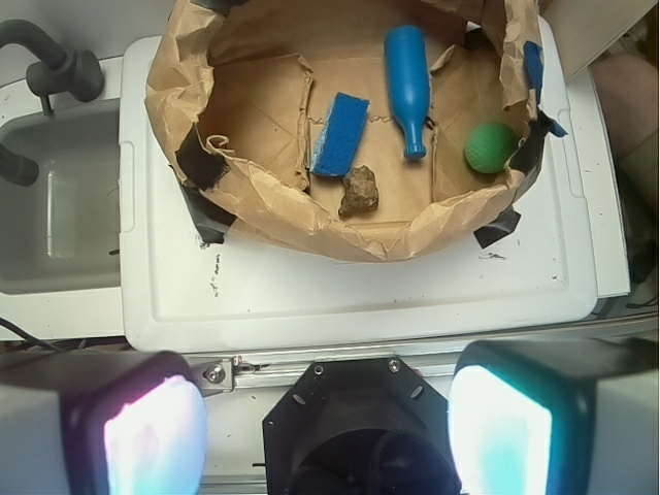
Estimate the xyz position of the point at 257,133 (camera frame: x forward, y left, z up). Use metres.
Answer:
(0.294, 0.049, 0.104)

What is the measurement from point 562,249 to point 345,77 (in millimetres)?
242

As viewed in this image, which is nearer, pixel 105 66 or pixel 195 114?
pixel 195 114

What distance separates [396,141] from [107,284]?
29.3 cm

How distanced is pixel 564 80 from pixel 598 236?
148 millimetres

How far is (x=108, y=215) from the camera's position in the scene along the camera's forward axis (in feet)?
1.238

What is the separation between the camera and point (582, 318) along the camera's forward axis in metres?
0.277

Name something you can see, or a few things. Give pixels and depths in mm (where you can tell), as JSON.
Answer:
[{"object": "white lid", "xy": [360, 299], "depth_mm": 283}, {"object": "brown paper-bag ring", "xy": [258, 206]}, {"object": "glossy blue bottle-shaped pin", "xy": [407, 83], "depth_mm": 265}, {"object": "green ball", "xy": [491, 146], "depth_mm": 262}, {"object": "blue sponge", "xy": [339, 133], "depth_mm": 266}, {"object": "grey sink", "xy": [52, 206], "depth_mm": 382}]

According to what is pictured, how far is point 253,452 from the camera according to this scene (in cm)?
28.0

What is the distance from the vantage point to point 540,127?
6.86 inches

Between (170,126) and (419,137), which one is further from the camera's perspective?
(419,137)

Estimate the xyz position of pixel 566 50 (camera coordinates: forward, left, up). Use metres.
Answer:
(0.284, -0.232, 0.186)

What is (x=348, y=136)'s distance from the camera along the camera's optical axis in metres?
0.268

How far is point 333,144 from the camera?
0.265m

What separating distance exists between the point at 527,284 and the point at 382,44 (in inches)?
9.69

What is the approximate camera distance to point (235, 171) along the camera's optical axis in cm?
18.0

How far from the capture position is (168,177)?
298 millimetres

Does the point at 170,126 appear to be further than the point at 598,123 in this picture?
No
